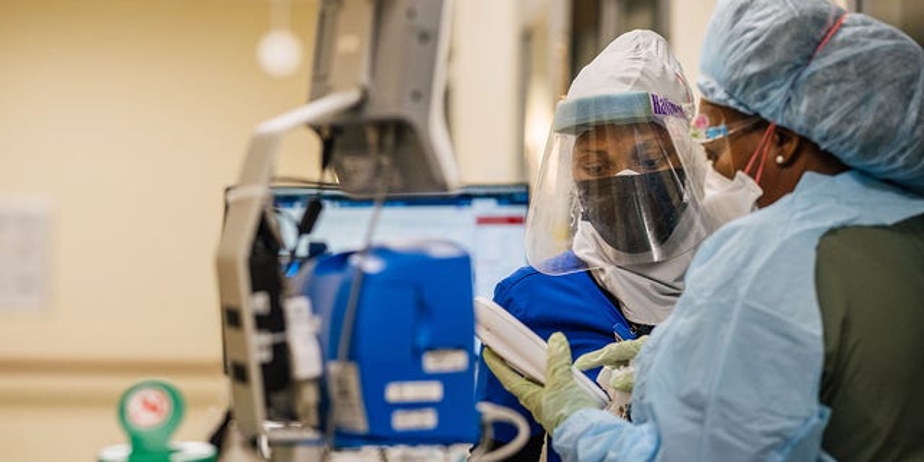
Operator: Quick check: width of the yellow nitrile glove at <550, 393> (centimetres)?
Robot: 11.3 cm.
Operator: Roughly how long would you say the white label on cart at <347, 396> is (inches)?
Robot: 3.2 in.
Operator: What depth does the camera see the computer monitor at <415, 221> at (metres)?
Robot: 2.958 m.
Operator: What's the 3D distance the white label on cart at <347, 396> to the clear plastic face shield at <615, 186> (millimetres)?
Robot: 802 mm.
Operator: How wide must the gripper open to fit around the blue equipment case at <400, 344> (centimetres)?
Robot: 22.4 cm.
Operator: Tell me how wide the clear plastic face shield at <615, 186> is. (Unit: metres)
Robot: 0.279 m.
